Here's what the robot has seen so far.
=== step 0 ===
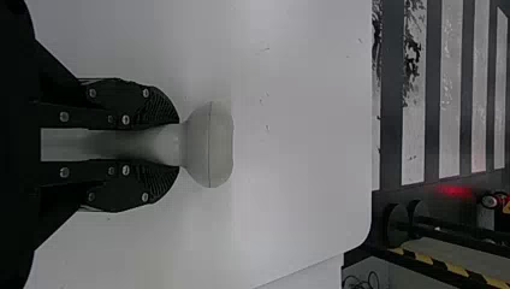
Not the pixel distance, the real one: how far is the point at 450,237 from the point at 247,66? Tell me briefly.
I get 1.99 m.
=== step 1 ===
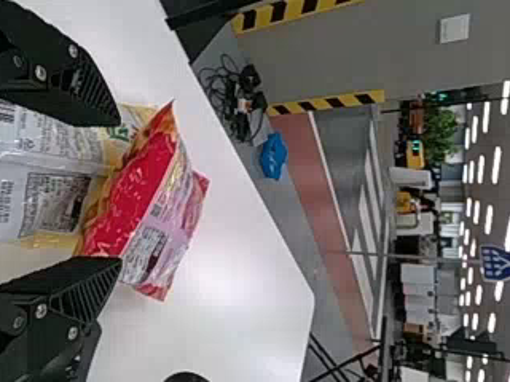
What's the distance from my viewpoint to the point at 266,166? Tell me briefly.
The depth is 2.43 m.
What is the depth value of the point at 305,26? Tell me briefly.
Around 2.02 m.
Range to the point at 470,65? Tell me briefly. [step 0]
That's 2.83 m.
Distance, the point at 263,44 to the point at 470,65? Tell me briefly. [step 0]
Close to 3.52 m.
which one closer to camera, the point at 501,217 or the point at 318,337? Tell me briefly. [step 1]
Pretty sure it's the point at 318,337.
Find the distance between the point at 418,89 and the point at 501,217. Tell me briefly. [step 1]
Approximately 7.79 m.
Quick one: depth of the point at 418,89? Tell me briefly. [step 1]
2.07 m from the camera.
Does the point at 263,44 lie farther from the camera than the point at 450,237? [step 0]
No
